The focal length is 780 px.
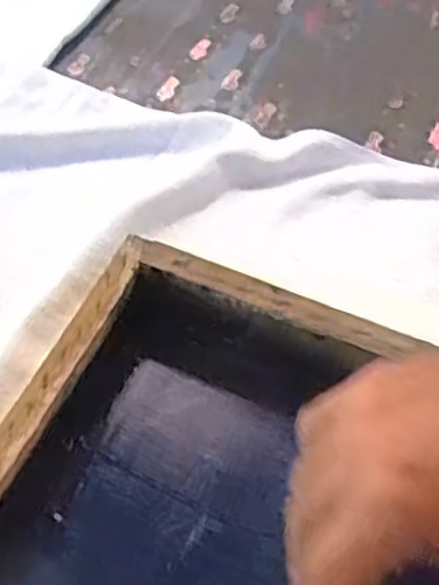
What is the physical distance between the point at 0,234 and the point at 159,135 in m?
0.16

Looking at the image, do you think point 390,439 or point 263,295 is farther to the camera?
point 263,295

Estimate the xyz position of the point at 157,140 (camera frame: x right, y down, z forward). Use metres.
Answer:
(-0.054, -0.134, 0.670)

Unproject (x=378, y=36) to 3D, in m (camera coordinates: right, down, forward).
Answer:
(0.168, -0.271, 0.809)

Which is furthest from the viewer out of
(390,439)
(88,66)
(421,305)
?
(88,66)

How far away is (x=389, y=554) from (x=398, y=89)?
528mm

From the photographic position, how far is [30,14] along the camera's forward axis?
0.81 meters

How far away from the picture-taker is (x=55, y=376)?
1.554ft

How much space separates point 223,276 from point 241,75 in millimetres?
311

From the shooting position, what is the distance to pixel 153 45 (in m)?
0.80

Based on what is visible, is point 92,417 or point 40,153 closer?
point 92,417

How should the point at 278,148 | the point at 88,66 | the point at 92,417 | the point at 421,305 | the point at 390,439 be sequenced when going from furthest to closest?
the point at 88,66 → the point at 278,148 → the point at 421,305 → the point at 92,417 → the point at 390,439

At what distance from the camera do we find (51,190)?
2.112 feet

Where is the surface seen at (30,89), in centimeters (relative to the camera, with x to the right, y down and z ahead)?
(-18.3, -19.7, 72.9)

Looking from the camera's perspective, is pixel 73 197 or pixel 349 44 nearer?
pixel 73 197

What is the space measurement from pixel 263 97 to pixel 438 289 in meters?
0.27

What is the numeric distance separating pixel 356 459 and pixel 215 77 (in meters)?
0.52

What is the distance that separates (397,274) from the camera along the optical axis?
1.950 ft

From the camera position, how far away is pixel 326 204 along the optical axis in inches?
24.92

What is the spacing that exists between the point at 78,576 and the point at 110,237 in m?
0.24

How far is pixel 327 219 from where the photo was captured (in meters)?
0.62

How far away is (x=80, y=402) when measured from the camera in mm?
520

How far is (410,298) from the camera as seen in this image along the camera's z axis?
1.917 feet
